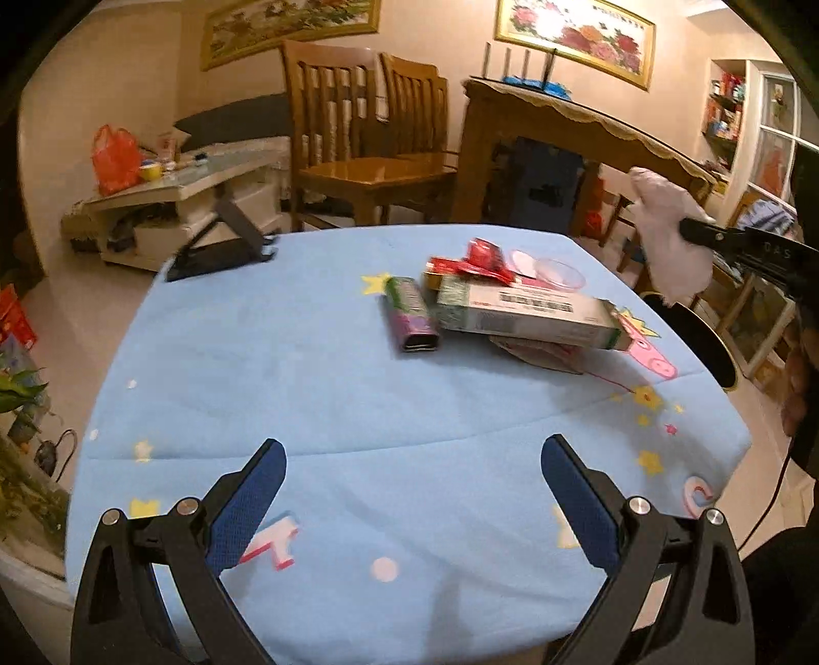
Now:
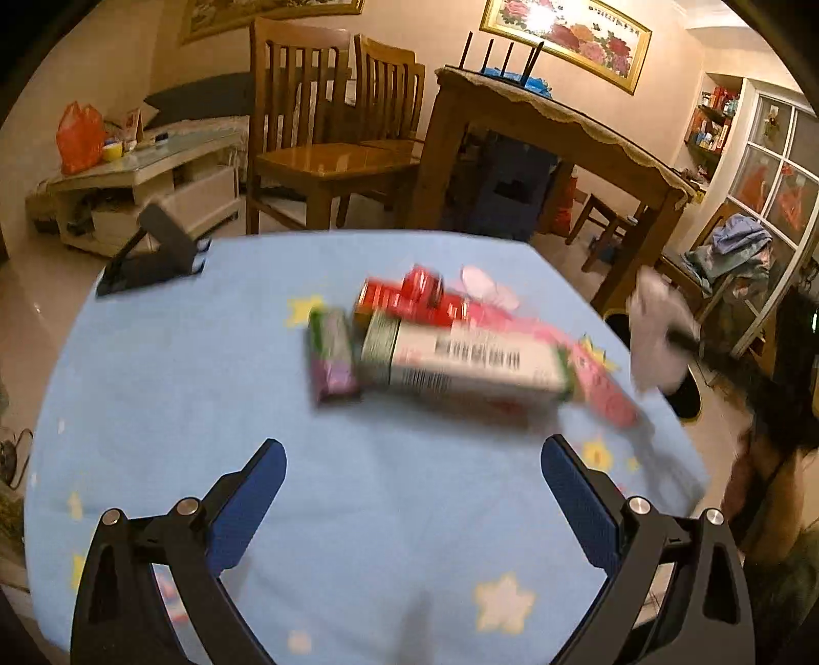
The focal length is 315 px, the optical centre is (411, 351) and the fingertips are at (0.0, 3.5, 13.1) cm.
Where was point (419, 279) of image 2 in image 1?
[482, 245]
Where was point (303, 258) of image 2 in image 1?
[368, 244]
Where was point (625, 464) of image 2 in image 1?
[673, 409]
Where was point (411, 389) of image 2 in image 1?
[483, 335]
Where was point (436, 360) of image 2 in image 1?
[503, 307]
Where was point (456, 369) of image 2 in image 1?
[522, 313]
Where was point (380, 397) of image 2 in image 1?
[454, 344]
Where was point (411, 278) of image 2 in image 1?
[474, 245]
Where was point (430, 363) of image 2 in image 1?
[499, 310]
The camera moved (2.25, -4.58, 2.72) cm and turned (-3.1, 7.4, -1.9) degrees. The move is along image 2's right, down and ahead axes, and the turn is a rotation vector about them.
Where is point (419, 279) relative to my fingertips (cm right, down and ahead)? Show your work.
Same point in image 1: (482, 245)
Lens distortion: too large to triangulate
Depth by eye: about 21.0 cm
Right of the camera = (x - centre x) * depth / focal length = (419 - 411) * 21.0 / 315 = 0.5 cm
Down from the camera = (y - centre y) * depth / focal length = (279 - 351) * 21.0 / 315 = -4.8 cm
Offset = (right, down, depth) - fingertips = (0.5, -4.8, 21.0) - (0.0, 3.5, 13.1) = (0.5, -8.3, 7.9) cm
Between the fingers? no
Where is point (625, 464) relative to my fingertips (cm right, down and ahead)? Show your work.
Same point in image 1: (673, 409)
Lens distortion: too large to triangulate
Depth by eye: about 20.2 cm
Right of the camera: about 17.5 cm
Down from the camera: about 9.2 cm
Offset = (right, down, depth) - fingertips = (17.5, 9.2, 20.2) - (0.0, 3.5, 13.1) = (17.5, 5.7, 7.1) cm
Between the fingers? no
